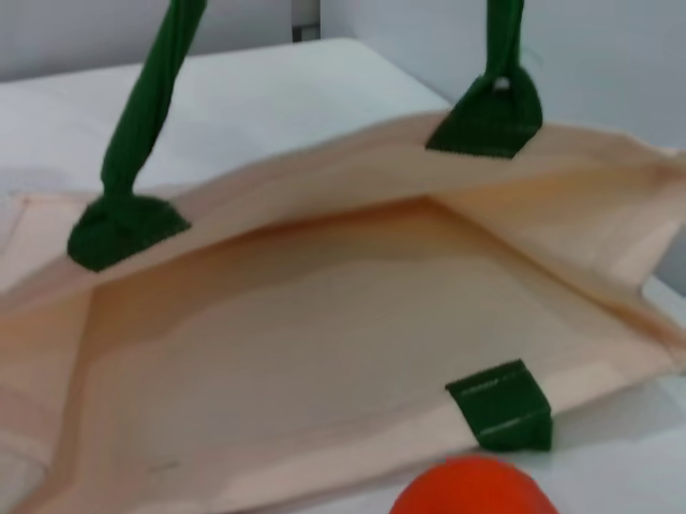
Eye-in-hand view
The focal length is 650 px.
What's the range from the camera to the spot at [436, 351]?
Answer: I'd say 362 millimetres.
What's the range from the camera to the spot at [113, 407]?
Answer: I'd say 330 millimetres.
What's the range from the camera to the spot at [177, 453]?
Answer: I'd say 308 millimetres.
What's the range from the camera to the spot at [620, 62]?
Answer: I'd say 476 millimetres.
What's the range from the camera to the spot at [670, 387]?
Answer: I'd say 353 millimetres.
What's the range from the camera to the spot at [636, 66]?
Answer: I'd say 464 millimetres.
